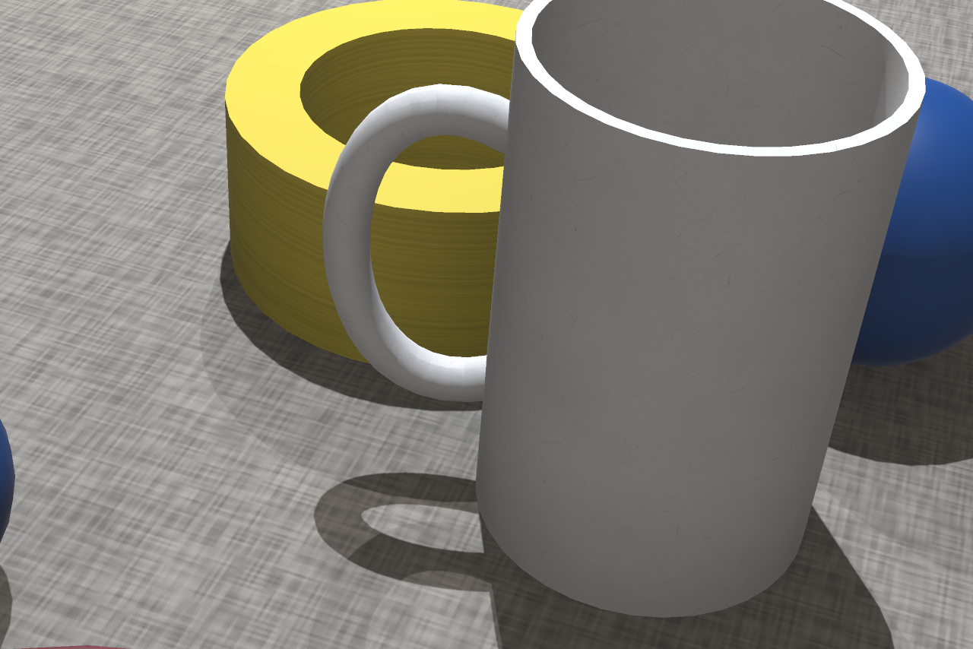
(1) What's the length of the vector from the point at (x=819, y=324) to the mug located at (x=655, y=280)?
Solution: about 3.5 centimetres
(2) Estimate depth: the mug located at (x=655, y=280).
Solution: about 27.1 centimetres
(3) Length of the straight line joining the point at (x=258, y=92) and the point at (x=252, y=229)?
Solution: about 3.6 centimetres
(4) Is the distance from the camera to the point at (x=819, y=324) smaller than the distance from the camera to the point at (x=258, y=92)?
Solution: yes
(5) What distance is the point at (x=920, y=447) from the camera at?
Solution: about 37.2 centimetres
